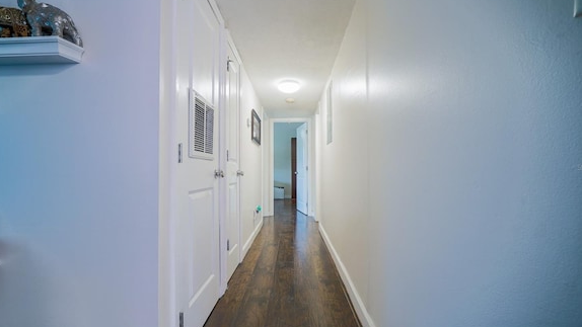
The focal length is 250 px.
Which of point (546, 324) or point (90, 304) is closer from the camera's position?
point (546, 324)

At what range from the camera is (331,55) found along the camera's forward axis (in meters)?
2.54

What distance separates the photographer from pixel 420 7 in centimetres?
85

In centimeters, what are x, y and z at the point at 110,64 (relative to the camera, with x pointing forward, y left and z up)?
(102, 75, 41)

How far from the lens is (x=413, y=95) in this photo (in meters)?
0.91

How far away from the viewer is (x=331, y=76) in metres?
2.99

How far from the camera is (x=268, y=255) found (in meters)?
2.68

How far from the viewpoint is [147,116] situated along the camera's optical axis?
1.01 meters

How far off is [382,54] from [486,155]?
798 millimetres

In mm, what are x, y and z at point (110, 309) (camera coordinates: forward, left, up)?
(988, 736, -594)

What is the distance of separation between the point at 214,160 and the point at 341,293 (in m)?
1.34

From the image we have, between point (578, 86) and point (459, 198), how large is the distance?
0.33m

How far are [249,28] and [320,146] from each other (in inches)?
87.9

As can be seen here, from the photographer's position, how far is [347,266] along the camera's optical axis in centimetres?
195

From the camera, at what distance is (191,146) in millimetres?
1273

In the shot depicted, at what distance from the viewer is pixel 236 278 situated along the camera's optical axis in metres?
2.08

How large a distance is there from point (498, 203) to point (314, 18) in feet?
6.04

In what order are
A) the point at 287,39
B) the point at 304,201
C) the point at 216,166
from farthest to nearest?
the point at 304,201, the point at 287,39, the point at 216,166

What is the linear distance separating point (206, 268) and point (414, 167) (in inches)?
51.5

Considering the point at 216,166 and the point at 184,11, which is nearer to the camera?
the point at 184,11

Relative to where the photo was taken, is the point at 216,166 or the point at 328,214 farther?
the point at 328,214

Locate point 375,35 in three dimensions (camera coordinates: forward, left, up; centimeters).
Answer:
(129, -43, 65)

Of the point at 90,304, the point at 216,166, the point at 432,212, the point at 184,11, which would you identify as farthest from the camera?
the point at 216,166
